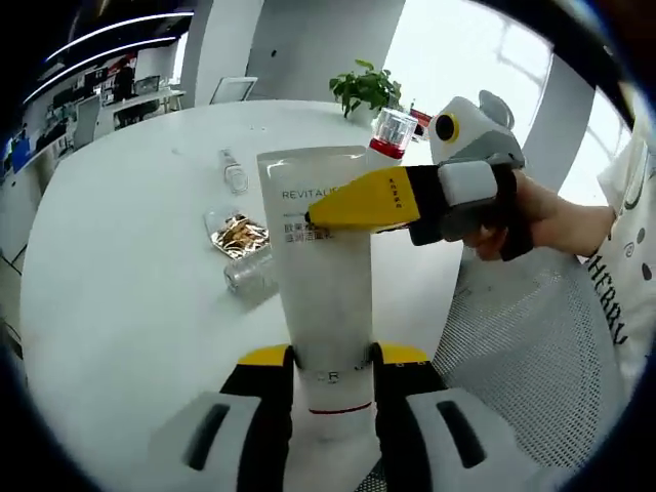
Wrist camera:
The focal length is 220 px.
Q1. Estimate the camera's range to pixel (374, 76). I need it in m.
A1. 0.780 metres.

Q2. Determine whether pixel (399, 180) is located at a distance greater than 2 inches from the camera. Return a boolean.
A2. True

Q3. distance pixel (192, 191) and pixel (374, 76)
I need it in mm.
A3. Somewhere around 965 millimetres.

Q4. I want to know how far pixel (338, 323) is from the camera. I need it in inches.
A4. Depth: 3.8 inches.

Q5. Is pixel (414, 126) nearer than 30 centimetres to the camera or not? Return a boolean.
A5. True

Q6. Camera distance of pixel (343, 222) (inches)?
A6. 3.6 inches or so.

